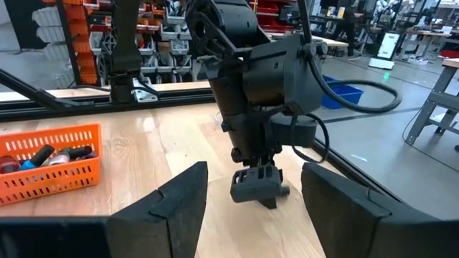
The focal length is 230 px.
Move the end effector until it points at the orange tray near <26, 185> — how far in each direction, sideways and vertical in cm?
Shift 28.2 centimeters to the left and 12.0 centimeters down.
Quick check: fingertips to the orange tray near <26, 185>, along the approach axis, how far in cm?
16.1 centimeters in the pointing direction.
